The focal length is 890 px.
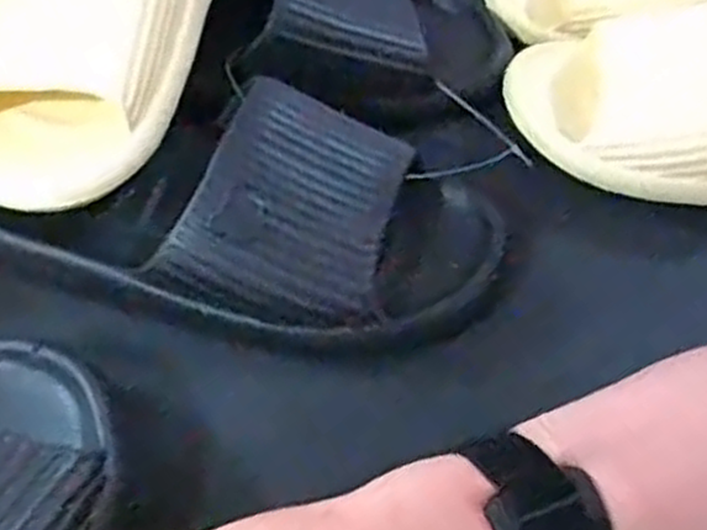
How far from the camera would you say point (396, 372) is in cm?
39.5

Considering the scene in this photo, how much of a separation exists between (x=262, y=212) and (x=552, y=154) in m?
0.168

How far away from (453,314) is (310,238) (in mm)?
75

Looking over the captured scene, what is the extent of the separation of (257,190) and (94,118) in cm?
8.6

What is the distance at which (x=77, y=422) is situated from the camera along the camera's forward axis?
1.180ft

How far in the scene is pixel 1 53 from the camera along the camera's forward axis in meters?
0.430

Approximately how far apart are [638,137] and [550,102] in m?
0.051

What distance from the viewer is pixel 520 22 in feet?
1.770

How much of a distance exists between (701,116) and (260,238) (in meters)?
0.225

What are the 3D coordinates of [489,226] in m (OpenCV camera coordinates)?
(0.068, -0.019, 0.440)

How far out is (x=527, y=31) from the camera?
0.537 metres

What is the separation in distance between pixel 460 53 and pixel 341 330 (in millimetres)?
196

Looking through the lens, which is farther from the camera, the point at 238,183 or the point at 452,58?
the point at 452,58

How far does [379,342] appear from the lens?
396 mm

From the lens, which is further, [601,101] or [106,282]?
[601,101]

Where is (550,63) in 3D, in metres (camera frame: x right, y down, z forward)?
(0.108, -0.110, 0.484)

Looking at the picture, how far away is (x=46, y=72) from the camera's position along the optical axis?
415 millimetres

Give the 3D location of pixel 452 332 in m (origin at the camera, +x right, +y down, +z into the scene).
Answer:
(0.045, 0.031, 0.405)

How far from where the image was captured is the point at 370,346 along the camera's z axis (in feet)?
1.297

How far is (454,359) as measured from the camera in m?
0.400
